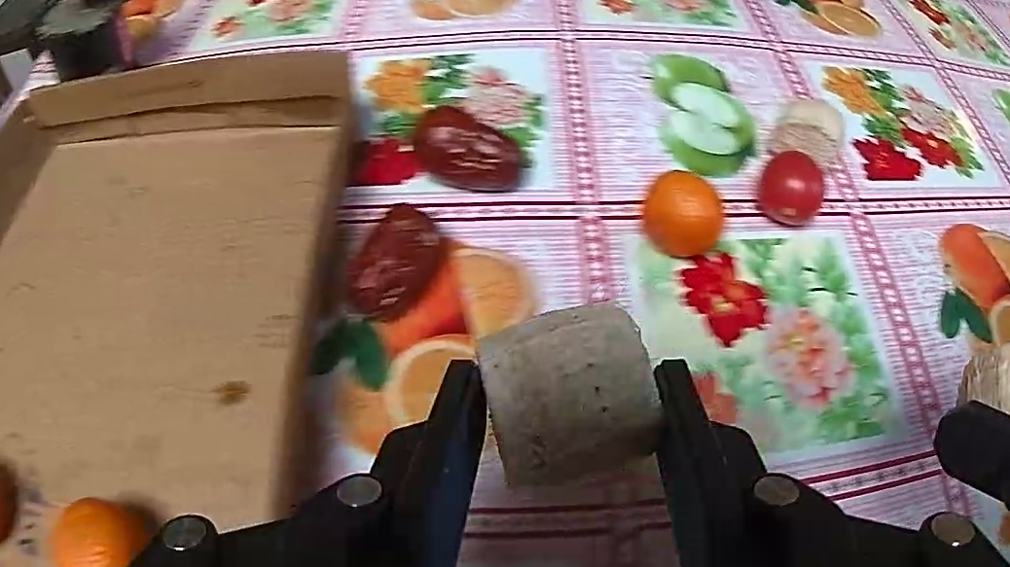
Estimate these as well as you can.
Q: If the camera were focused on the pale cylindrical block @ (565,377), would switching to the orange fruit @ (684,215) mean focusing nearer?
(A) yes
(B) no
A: B
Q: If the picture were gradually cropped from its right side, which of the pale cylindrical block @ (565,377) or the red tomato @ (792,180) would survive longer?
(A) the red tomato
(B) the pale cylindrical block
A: B
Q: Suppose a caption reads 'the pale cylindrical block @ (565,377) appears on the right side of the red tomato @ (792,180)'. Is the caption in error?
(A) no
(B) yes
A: B
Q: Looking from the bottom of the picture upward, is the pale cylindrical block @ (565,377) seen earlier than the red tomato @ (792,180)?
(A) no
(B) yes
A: B
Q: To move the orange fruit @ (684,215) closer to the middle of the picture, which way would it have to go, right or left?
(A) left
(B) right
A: A
